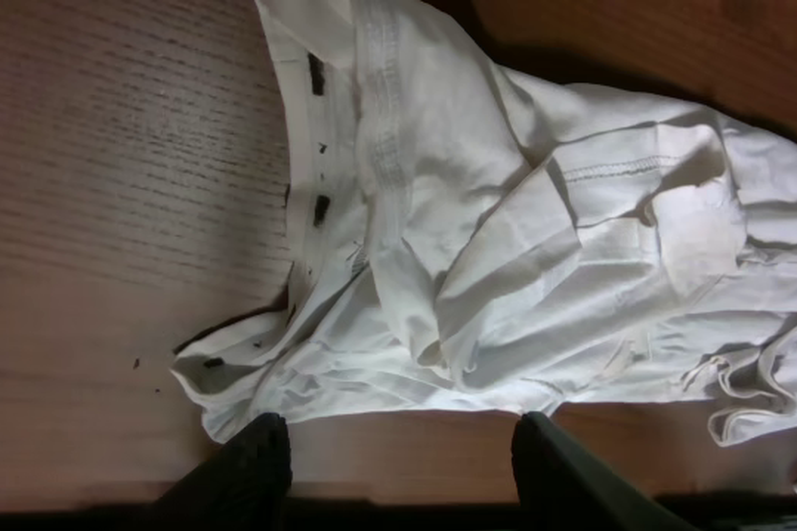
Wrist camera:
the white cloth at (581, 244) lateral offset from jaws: right by 8.5 cm
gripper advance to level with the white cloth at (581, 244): 13.8 cm
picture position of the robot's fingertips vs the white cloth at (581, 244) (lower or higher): lower
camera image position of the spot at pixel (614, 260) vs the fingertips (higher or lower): higher
